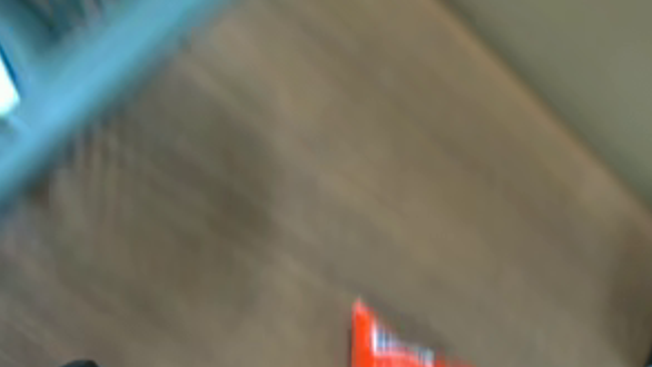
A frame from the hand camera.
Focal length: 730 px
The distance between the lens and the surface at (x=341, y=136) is 0.531 m.
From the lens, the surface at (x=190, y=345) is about 0.463 m away.
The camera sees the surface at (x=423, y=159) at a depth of 0.554 m.
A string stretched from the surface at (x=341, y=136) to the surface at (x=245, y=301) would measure 0.134 m.
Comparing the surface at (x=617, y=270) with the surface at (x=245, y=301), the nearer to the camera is the surface at (x=245, y=301).
